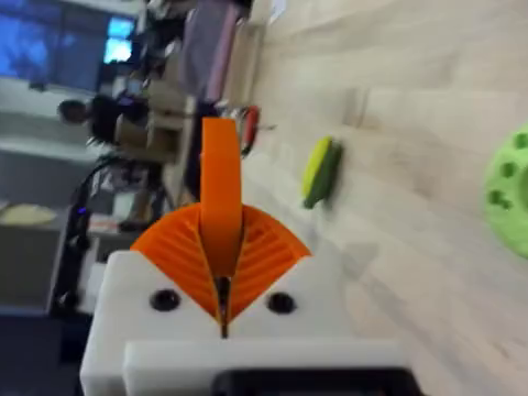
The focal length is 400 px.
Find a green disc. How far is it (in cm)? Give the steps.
Location: (523, 218)
Edge pixels: (522, 128), (522, 255)
Size in the image = 255 - 128 = 127 px
Physical size ≈ 7.8 cm
Depth = focal length * physical size / size in the image = 400 * 7.8 / 127 = 24.6 cm
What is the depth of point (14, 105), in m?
6.529
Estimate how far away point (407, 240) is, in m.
0.357
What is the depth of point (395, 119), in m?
0.397
